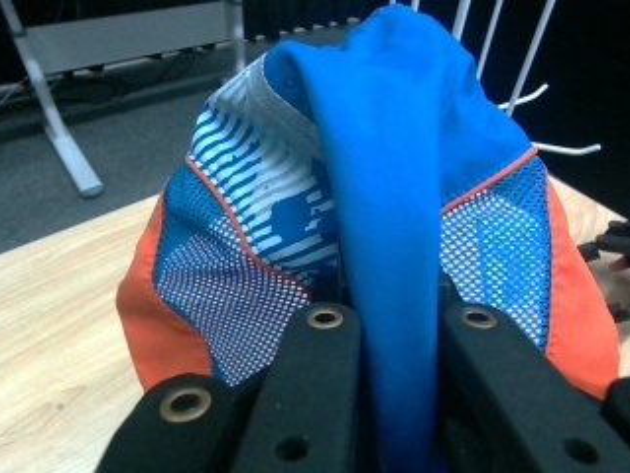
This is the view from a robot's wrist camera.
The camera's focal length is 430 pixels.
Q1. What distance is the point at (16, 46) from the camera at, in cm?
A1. 134.1 cm

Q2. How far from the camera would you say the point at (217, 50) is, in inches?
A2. 91.8 in

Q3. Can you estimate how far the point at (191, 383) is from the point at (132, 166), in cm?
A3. 164.8 cm

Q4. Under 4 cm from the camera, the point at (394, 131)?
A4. nope

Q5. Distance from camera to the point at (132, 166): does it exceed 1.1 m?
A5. yep

